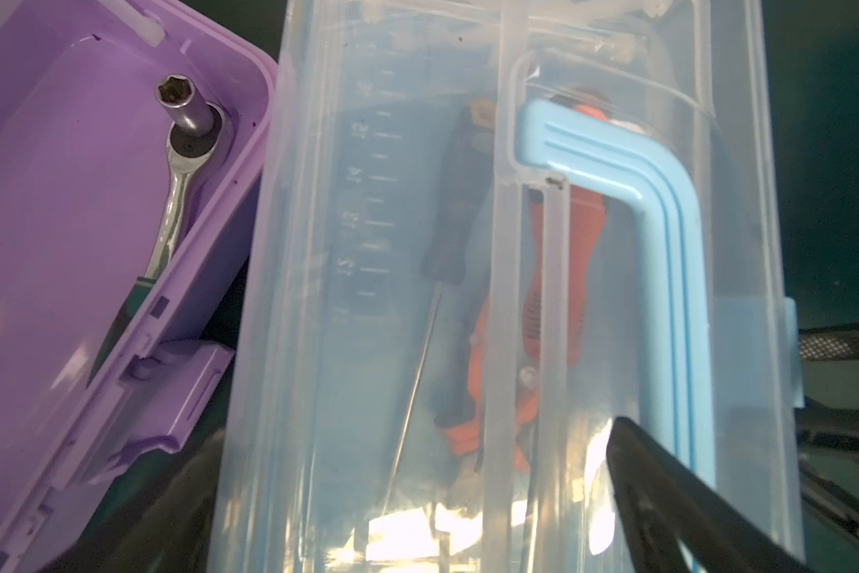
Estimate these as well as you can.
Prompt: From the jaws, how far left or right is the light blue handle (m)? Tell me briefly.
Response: About 0.047m to the right.

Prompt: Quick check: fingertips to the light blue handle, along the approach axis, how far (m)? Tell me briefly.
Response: Something like 0.033m.

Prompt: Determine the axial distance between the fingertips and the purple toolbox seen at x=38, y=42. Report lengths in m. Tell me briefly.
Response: About 0.159m.

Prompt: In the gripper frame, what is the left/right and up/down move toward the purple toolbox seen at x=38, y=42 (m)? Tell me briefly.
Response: Move the gripper 0.206m to the left and 0.083m up.

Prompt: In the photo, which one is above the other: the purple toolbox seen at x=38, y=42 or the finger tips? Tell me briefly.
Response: In the photo, the purple toolbox seen at x=38, y=42 is above the finger tips.

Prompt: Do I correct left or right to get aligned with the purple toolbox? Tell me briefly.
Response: I'd say left.

